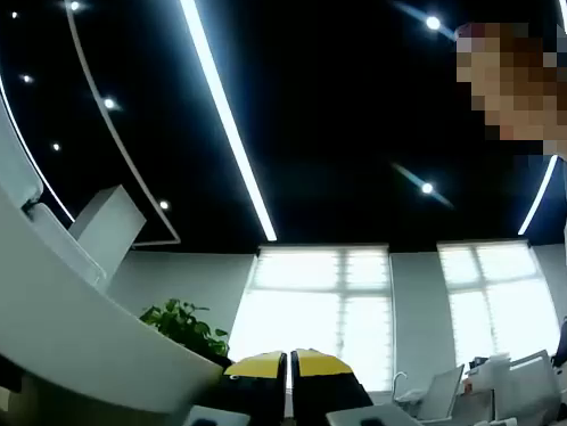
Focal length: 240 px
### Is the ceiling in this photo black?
Yes, it is

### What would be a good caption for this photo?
A robot gripper's low view of a room with bright windows, a leafy plant and strip lights overhead.

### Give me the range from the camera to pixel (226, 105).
It's about 188 centimetres away.

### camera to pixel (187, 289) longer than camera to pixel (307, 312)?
Yes

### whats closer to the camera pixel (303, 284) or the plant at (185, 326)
the plant at (185, 326)

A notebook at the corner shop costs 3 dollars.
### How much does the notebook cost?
The notebook costs 3 dollars.

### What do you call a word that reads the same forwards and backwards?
A palindrome

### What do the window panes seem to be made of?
Glass

